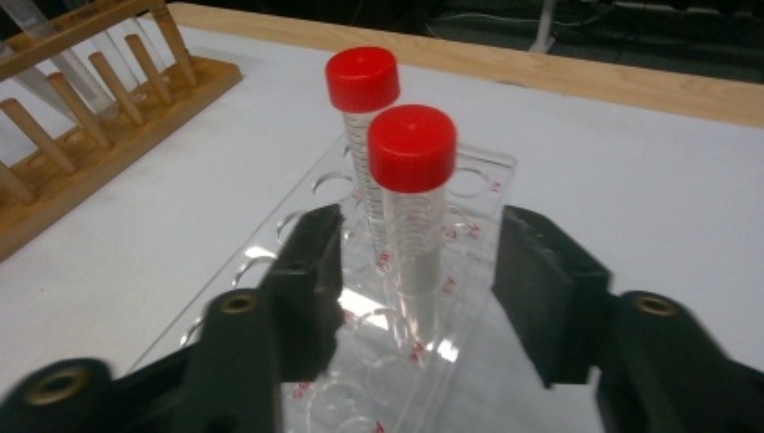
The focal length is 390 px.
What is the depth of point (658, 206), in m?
0.224
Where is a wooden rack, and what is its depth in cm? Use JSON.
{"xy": [49, 183], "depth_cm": 27.3}
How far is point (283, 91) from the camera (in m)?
0.353
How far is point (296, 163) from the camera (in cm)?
28.4
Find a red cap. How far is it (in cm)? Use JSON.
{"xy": [411, 130], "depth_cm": 8.8}
